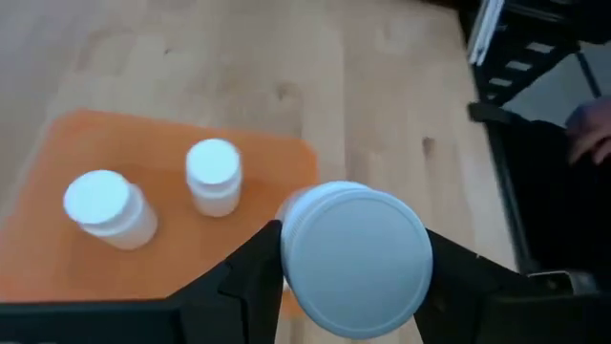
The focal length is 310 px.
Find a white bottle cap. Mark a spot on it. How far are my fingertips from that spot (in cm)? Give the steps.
Where the fingertips would meet: pixel (336, 229), depth ≈ 11.0 cm
White bottle cap: pixel (107, 206), depth ≈ 18.3 cm
Forward = object depth - fingertip depth = 18.3 - 11.0 = 7.3 cm
Right of the fingertips ≈ -13.0 cm
Down from the fingertips ≈ 0.0 cm
Distance = sqrt(forward^2 + right^2 + down^2) = sqrt(7.3^2 + (-13.0)^2 + 0.0^2) = 14.9 cm
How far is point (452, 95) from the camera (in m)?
0.38
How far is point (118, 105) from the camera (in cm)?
28.4
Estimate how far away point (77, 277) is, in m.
0.23
